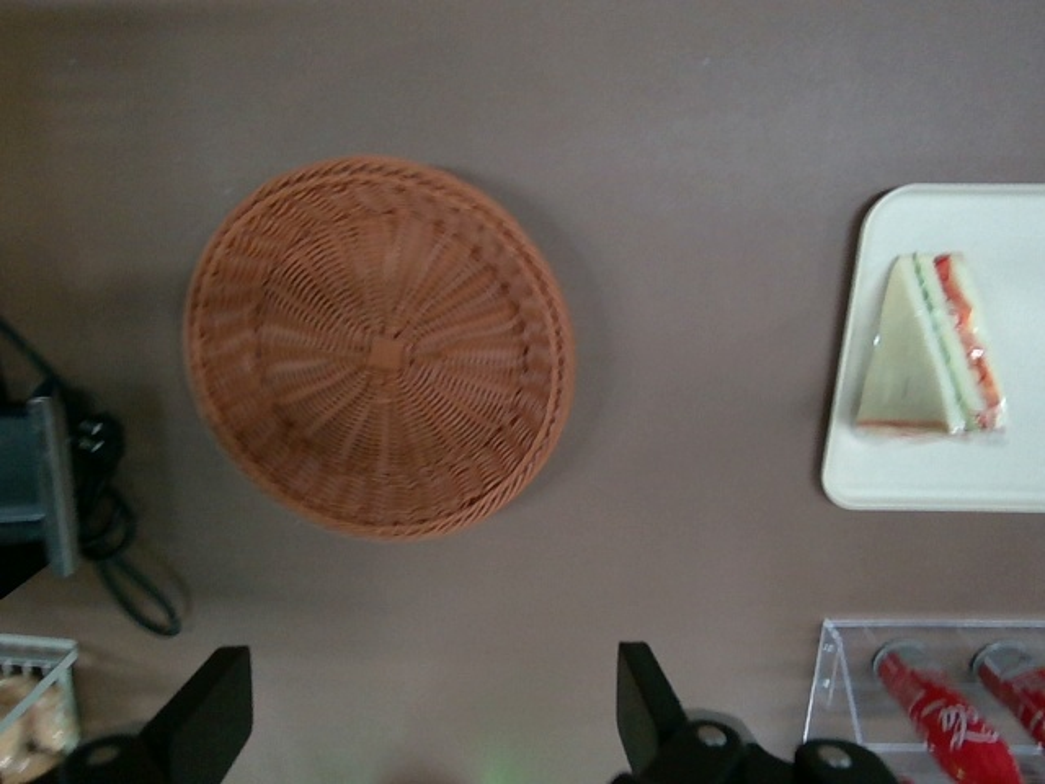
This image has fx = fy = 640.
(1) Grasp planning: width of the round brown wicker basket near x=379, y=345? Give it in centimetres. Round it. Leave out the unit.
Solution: 29
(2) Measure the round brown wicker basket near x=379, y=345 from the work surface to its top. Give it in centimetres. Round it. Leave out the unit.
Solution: 5
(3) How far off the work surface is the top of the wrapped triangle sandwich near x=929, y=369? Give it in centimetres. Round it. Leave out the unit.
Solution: 10
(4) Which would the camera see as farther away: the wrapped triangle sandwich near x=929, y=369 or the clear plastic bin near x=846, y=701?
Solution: clear plastic bin
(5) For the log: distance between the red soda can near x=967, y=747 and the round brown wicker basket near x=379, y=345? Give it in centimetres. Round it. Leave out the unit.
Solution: 56
